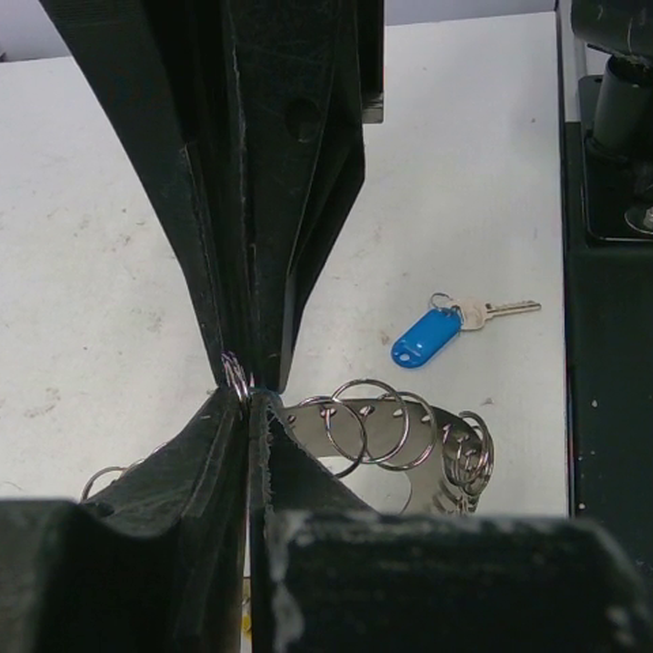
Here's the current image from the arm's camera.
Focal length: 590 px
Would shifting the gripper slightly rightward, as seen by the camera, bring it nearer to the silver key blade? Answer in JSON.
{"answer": "yes"}
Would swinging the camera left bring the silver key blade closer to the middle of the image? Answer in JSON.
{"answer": "no"}
